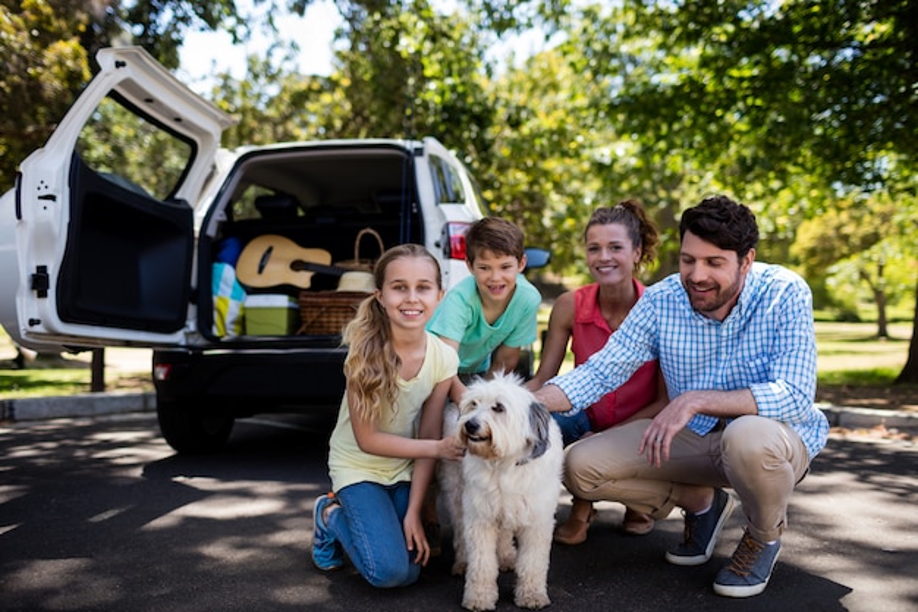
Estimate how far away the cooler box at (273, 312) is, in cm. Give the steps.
Edges: (243, 315), (298, 315)
True size ≈ 37.8 cm
Size in pixels = 298 − 243 = 55 px
Focal length ≈ 810 px
Depth = focal length × true size ÷ size in pixels = 810 × 37.8 ÷ 55 = 556.7 cm
